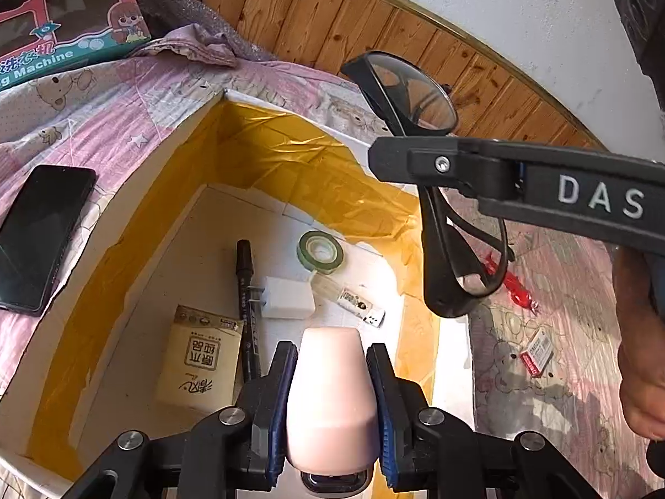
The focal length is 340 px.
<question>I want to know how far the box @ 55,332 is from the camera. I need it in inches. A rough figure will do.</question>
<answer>5 inches</answer>
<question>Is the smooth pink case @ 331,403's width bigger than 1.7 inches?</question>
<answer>No</answer>
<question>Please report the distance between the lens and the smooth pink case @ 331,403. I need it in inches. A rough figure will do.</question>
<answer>3 inches</answer>
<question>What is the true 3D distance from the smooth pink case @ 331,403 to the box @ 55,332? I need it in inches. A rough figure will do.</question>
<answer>6 inches</answer>
